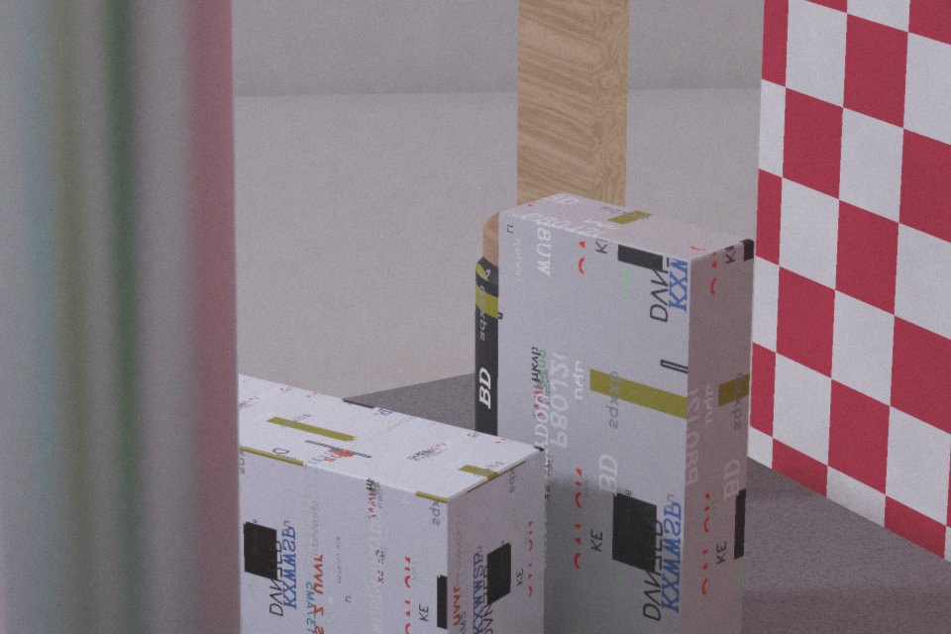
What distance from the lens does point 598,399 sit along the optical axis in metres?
1.132

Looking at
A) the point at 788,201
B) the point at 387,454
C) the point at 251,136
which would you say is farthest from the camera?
the point at 251,136

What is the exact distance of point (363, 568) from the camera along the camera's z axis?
1.111 m

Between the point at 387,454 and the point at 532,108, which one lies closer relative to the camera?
the point at 387,454

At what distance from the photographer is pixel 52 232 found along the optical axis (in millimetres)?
677

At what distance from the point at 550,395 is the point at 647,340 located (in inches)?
2.26

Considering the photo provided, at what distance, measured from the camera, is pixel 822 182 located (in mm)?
1510

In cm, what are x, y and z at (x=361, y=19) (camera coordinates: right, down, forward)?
(-17.6, -45.8, 466.4)

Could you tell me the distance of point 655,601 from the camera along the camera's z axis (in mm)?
1136

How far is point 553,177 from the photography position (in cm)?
332.8

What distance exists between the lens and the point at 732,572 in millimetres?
1147

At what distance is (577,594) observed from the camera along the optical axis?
3.819 ft

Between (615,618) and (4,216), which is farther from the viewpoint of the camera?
(615,618)

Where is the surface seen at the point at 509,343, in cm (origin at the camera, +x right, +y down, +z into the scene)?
(1.3, 1.0, 115.8)

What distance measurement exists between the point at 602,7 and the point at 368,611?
2147mm

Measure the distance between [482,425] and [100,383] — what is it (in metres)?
0.644

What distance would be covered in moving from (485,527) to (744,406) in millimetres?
109

